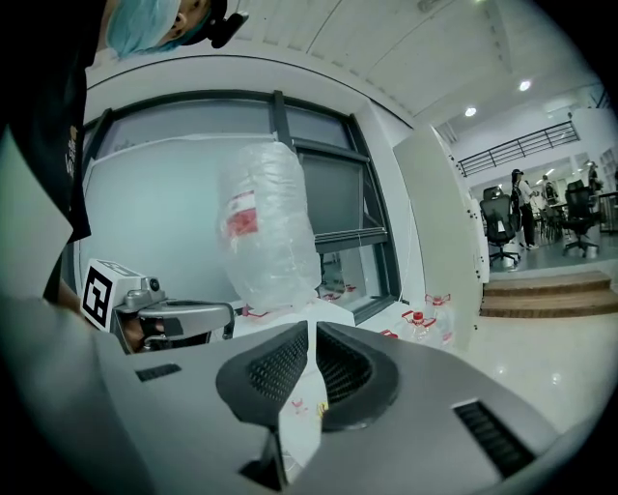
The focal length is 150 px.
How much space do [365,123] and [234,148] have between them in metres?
1.565

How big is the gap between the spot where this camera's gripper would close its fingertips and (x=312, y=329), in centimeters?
24.9

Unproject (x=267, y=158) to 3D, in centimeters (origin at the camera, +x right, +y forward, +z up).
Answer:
(-11.1, 33.8, 23.8)

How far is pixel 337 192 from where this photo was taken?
1.366m

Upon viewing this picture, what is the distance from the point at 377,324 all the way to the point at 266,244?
1.182 metres

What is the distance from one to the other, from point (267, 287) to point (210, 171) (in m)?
1.025

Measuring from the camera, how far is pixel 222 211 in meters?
0.346

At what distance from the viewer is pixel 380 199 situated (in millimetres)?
1438

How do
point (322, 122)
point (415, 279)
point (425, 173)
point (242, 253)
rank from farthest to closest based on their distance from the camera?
point (322, 122), point (415, 279), point (425, 173), point (242, 253)

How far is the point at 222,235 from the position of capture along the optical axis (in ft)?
1.076

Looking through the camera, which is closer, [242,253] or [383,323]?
[242,253]

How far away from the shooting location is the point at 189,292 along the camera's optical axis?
73.9 centimetres

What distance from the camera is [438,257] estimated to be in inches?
39.31

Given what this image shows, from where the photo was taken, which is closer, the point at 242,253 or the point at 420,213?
the point at 242,253

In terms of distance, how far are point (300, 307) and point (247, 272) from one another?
17.2 centimetres

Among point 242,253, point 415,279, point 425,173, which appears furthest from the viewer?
point 415,279

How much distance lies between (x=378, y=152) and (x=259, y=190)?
1644mm

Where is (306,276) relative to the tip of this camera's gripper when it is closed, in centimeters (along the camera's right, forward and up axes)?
(-0.1, 22.0, -0.8)

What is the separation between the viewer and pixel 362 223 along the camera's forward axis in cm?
155.2

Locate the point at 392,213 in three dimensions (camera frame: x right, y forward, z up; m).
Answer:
(0.844, 1.361, 0.368)

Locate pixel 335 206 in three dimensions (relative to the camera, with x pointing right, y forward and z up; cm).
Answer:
(24.2, 135.4, 40.8)

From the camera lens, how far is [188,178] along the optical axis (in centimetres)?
76.7

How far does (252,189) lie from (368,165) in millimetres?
1602

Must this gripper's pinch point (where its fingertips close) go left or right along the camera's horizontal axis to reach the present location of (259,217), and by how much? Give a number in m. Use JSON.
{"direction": "left", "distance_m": 0.109}

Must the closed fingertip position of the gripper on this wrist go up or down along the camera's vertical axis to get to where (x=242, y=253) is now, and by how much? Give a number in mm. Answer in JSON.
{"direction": "up", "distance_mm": 43}

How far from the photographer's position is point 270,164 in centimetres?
33.7

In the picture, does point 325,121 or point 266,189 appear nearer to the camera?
point 266,189
